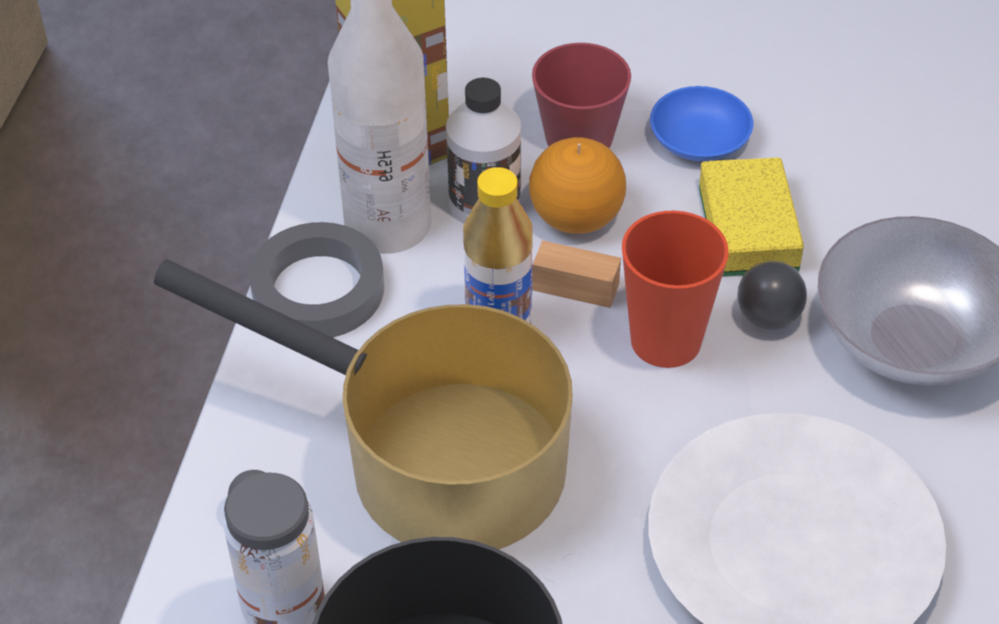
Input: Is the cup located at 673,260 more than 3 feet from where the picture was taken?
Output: Yes
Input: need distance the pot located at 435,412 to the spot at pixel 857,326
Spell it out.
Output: One foot
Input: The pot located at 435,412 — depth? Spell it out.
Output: Five feet
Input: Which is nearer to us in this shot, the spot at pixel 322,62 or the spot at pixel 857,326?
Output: The spot at pixel 857,326
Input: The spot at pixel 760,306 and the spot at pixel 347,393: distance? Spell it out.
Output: One foot
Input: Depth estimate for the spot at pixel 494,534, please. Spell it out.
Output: Four feet
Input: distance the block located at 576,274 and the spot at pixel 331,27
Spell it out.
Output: Five feet
